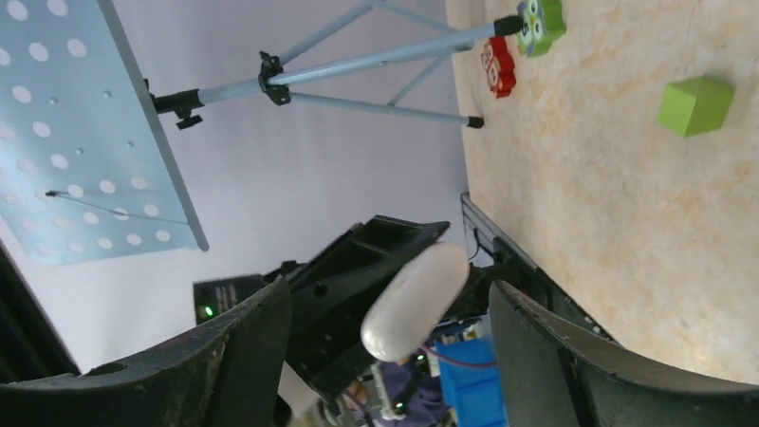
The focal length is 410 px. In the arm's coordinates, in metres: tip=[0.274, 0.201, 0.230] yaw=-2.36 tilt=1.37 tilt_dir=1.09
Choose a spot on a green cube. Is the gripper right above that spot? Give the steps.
Green cube: pixel (696, 99)
Going straight down, the gripper lands: right of the image
Error right in the image ≈ -0.080 m
Error up in the image ≈ -0.034 m
Image right, in the arm's axes = (cos(yaw), sin(yaw)) = (cos(-2.36), sin(-2.36)) = (-0.710, -0.704)
Image up, in the arm's axes = (-sin(yaw), cos(yaw)) = (0.704, -0.710)
Move = error right × image right + error up × image up = -0.080 × (-0.710, -0.704) + (-0.034) × (0.704, -0.710) = (0.033, 0.080) m
Goal = tip + move = (0.274, 0.201) + (0.033, 0.080) = (0.307, 0.281) m
Distance to move = √(0.033² + 0.080²) = 0.087 m
Lined up (within 0.02 m)? 0.087 ≥ 0.02, so no
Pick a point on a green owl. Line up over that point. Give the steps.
Green owl: pixel (543, 30)
Going straight down, the gripper lands: right of the image
Error right in the image ≈ -0.248 m
Error up in the image ≈ -0.132 m
Image right, in the arm's axes = (cos(yaw), sin(yaw)) = (cos(-2.36), sin(-2.36)) = (-0.710, -0.704)
Image up, in the arm's axes = (-sin(yaw), cos(yaw)) = (0.704, -0.710)
Move = error right × image right + error up × image up = -0.248 × (-0.710, -0.704) + (-0.132) × (0.704, -0.710) = (0.083, 0.268) m
Goal = tip + move = (0.274, 0.201) + (0.083, 0.268) = (0.357, 0.469) m
Distance to move = √(0.083² + 0.268²) = 0.281 m
Lined up before moving (within 0.02 m)? 0.281 ≥ 0.02, so no
